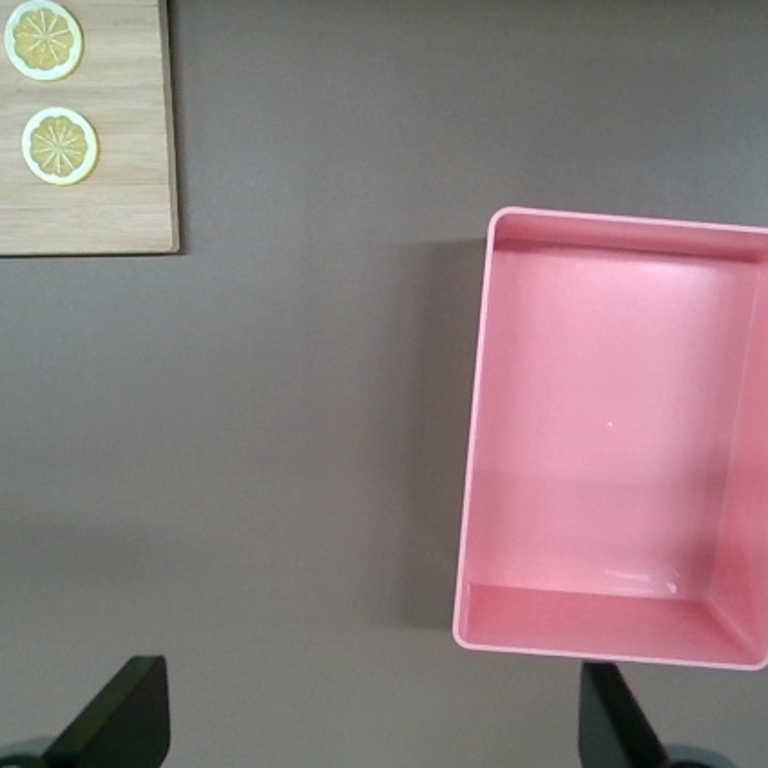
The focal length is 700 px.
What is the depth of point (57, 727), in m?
0.655
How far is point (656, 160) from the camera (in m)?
0.563
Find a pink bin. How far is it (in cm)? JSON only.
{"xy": [652, 348], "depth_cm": 59.0}
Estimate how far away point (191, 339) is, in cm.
59.5
